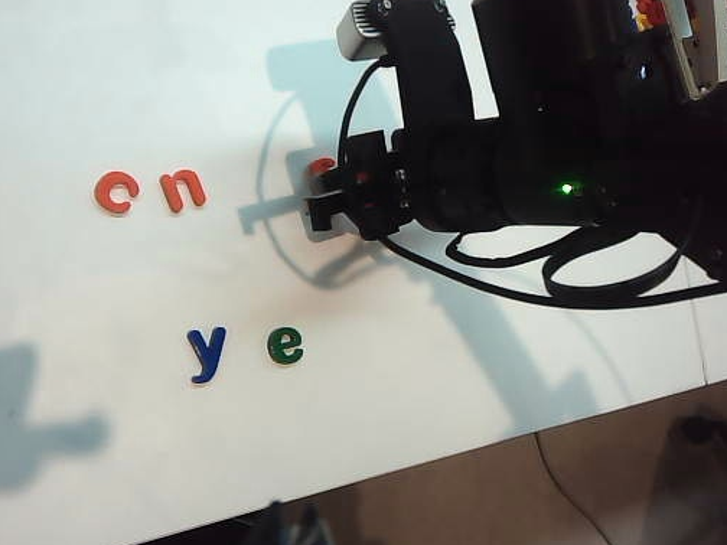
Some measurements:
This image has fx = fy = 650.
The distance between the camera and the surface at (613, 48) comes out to 0.256 m.
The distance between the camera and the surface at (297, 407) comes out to 0.422 m.
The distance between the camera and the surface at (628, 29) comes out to 0.261 m.
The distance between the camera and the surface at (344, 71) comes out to 0.471 m.
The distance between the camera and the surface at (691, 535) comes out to 1.692 m.
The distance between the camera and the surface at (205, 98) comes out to 0.419 m.
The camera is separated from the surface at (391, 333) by 0.463 m.
